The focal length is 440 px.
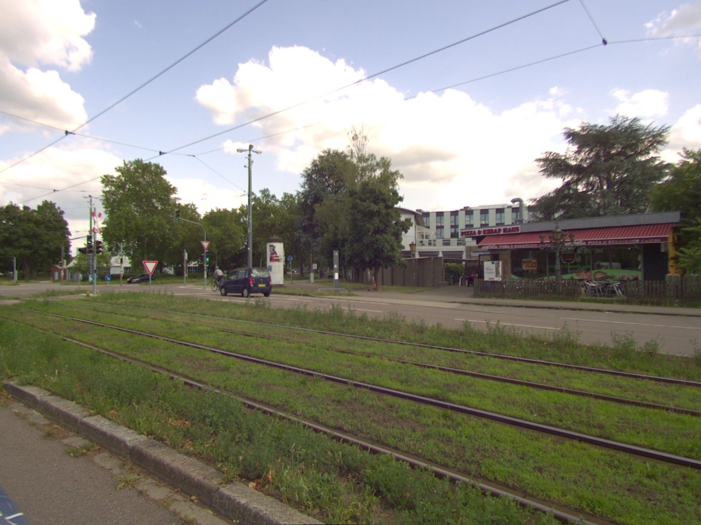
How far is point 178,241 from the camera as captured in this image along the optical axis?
67089 mm

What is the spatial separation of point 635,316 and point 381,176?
22.9 metres

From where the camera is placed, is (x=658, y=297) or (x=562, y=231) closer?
(x=658, y=297)

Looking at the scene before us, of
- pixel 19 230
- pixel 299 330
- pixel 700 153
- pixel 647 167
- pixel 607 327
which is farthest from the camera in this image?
pixel 19 230

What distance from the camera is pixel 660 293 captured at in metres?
22.5

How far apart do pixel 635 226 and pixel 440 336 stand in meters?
19.0

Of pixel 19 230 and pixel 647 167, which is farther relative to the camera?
pixel 19 230

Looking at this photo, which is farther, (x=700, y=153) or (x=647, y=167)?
(x=647, y=167)

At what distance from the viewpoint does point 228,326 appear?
1153 cm

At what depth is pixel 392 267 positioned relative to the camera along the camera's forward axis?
106ft

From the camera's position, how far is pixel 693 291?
1852 centimetres

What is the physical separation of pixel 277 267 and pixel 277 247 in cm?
171

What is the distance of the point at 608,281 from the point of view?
24.2 metres

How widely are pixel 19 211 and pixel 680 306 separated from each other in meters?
80.8

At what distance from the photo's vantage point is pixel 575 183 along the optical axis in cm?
5436

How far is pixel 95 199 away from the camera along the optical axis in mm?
57187

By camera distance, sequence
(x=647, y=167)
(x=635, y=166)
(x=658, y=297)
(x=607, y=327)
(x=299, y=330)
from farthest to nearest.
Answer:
(x=635, y=166) > (x=647, y=167) > (x=658, y=297) > (x=607, y=327) > (x=299, y=330)

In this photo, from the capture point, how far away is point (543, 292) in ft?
72.8

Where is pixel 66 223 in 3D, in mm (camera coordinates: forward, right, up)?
(70886, -47747, 6441)

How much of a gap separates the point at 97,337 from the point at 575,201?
50.3 meters

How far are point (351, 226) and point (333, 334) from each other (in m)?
23.2

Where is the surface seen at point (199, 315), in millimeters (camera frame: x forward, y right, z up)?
(14516, -5119, -1757)

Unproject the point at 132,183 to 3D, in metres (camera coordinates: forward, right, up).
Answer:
(62.93, -32.41, 11.31)
